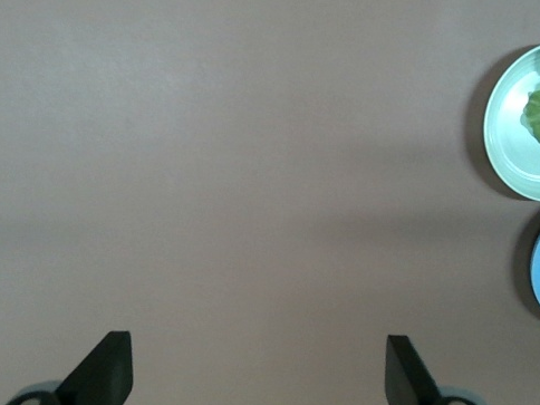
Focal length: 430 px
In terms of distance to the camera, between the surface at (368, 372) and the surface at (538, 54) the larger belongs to the surface at (368, 372).
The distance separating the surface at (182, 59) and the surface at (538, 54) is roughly 0.43 metres.
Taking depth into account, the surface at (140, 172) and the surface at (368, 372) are 0.41 metres apart.
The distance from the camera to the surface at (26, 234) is 0.57 metres.
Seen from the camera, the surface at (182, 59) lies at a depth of 0.53 metres.
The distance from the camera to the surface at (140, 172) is 0.55 metres.
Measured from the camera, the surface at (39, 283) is 0.58 metres away.
